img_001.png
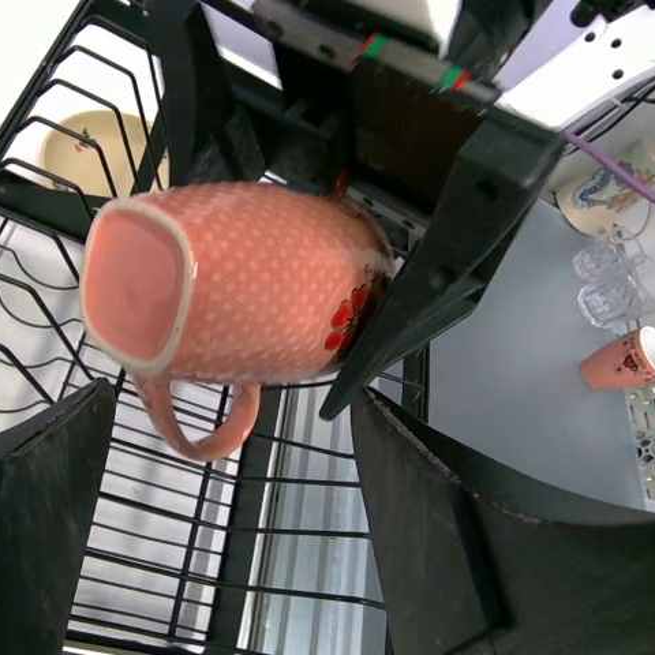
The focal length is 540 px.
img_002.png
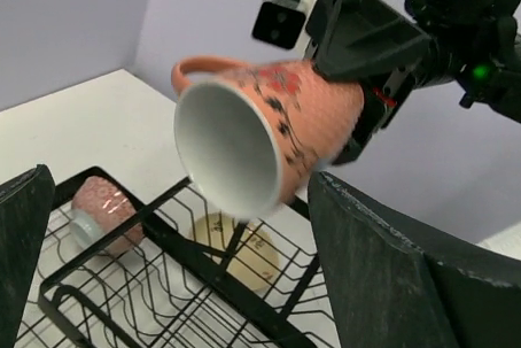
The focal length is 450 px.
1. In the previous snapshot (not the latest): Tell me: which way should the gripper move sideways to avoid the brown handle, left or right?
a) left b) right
b) right
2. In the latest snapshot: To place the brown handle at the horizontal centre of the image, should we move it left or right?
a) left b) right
b) right
